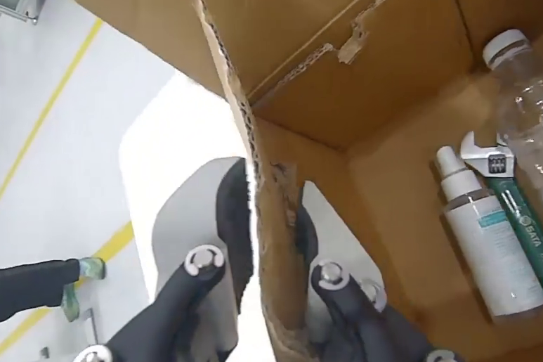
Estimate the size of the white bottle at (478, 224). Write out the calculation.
Actual size ≈ 13.0 cm
Edge pixels: (440, 148), (522, 313)
Size in pixels = √((522 - 440)² + (313 - 148)²) = 184 px
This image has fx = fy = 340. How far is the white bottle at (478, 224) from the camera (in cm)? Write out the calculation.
Distance from the camera = focal length × actual size / size in pixels = 340 × 13.0 / 184 = 24.0 cm
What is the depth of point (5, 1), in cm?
263.5
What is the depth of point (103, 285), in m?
1.729
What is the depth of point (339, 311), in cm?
7.9
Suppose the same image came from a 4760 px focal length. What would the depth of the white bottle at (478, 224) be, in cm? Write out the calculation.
Distance from the camera = focal length × actual size / size in pixels = 4760 × 13.0 / 184 = 336.3 cm
